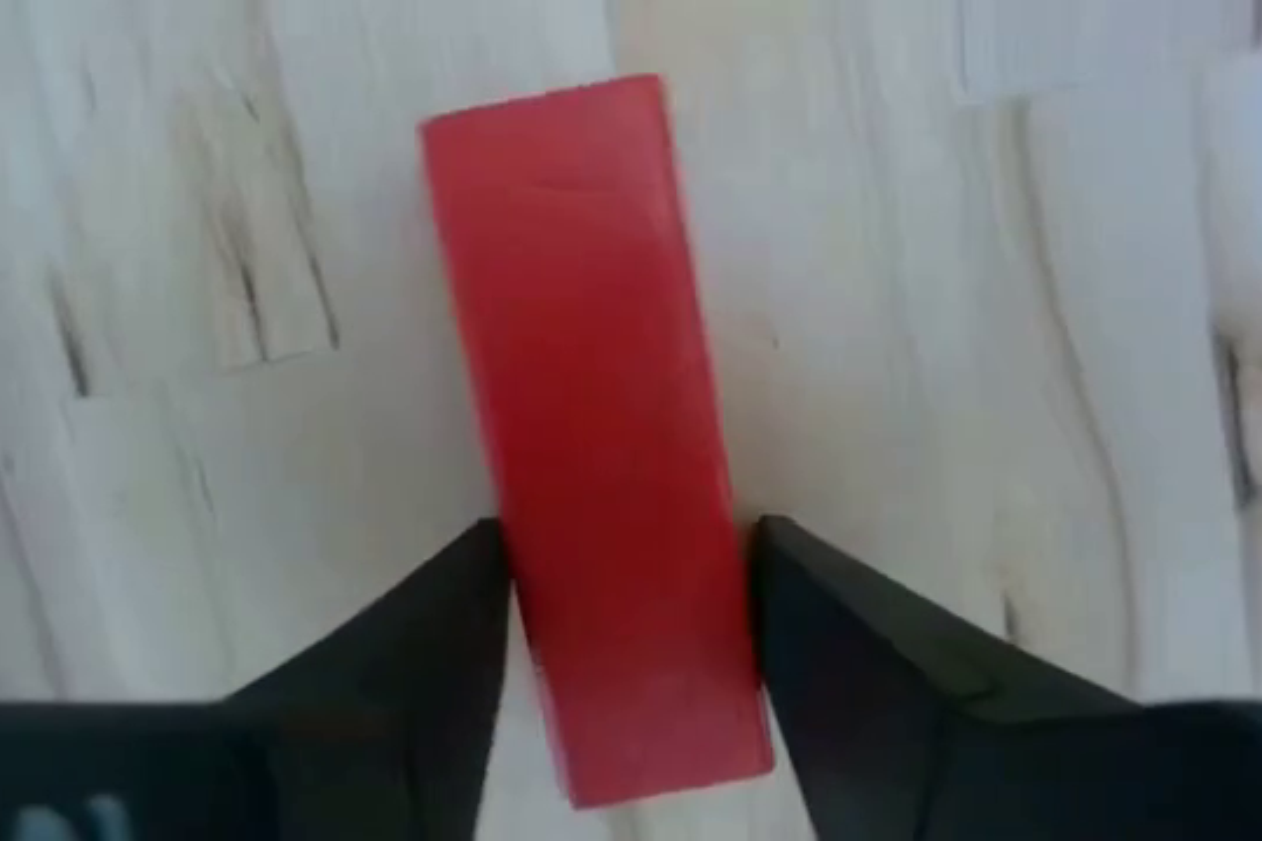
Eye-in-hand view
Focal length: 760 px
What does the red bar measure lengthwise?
0.088m
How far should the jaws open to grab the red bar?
0.029m
